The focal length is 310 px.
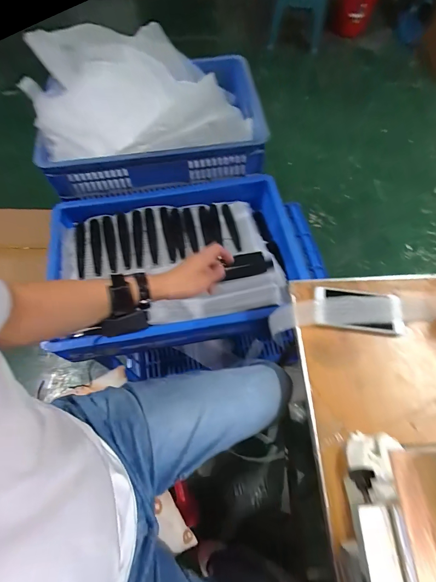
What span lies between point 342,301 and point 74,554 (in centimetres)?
50.9

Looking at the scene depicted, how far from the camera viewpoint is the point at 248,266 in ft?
2.489

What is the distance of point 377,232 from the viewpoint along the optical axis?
149.5 cm

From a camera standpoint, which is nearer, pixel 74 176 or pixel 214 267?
pixel 214 267

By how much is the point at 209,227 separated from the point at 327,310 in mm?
463

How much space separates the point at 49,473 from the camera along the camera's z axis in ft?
0.959

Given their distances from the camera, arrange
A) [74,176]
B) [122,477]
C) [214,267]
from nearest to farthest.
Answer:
[122,477] → [214,267] → [74,176]

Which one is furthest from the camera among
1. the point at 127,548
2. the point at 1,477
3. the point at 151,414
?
the point at 151,414

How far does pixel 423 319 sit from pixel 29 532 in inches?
24.86

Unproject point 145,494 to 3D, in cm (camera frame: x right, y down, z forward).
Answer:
(-11.6, 32.6, 49.5)

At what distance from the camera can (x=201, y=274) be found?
0.534 metres

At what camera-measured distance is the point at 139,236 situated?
82.3 centimetres

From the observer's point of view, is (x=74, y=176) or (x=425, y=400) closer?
(x=425, y=400)

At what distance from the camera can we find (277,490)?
1.022 meters

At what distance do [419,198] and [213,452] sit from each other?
5.187 ft

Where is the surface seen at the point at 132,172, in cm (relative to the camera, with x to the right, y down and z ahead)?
(-22.4, -31.0, 81.1)

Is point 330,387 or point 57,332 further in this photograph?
point 330,387

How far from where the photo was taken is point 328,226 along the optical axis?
4.948 ft

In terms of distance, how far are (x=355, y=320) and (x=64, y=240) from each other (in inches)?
27.27

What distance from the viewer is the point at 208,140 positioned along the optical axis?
78.0 centimetres

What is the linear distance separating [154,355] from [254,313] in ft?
2.016

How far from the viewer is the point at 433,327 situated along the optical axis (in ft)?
1.878

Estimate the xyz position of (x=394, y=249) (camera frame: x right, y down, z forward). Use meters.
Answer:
(0.826, -0.194, 1.453)
